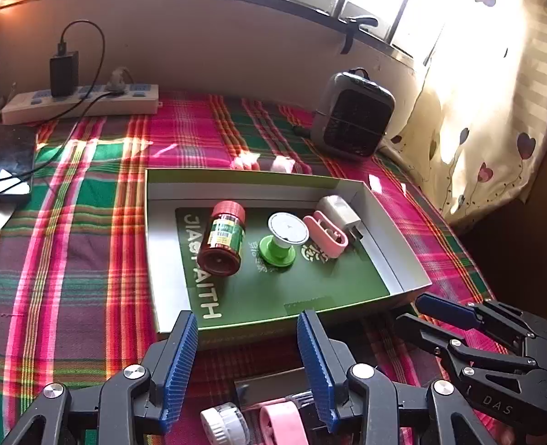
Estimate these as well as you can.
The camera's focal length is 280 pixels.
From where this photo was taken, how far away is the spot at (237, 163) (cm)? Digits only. 32.8
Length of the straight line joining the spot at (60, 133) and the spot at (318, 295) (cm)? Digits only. 36.5
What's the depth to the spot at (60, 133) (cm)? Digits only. 27.6
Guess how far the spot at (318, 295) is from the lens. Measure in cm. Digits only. 22.6
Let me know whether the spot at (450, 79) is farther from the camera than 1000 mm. no
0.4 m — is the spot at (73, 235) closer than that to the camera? yes
